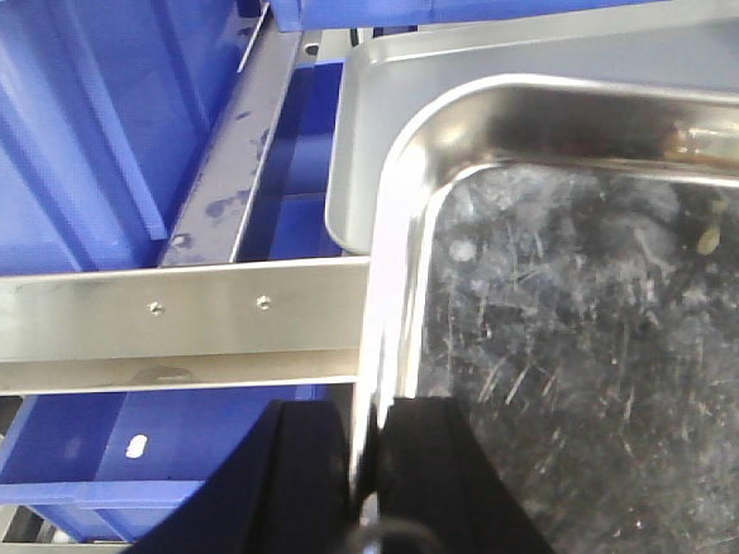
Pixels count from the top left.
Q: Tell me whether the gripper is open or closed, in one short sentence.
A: The gripper is closed on a metal rim.
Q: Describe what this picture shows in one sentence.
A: A black gripper holds the shiny rim of a dark, scuffed tray, with metal rails, a grey tray and blue plastic bins behind it.
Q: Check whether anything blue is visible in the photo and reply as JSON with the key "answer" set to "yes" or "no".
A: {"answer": "yes"}
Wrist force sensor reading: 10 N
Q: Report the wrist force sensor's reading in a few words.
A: 10 N
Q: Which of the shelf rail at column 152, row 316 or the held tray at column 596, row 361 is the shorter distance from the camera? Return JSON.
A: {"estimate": "held tray"}
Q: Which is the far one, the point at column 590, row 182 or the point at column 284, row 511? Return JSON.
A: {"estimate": "point at column 590, row 182"}
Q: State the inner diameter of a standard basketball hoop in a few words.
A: 18 inches (about 46 cm)
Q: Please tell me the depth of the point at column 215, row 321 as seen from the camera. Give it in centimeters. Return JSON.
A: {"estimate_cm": 34.1}
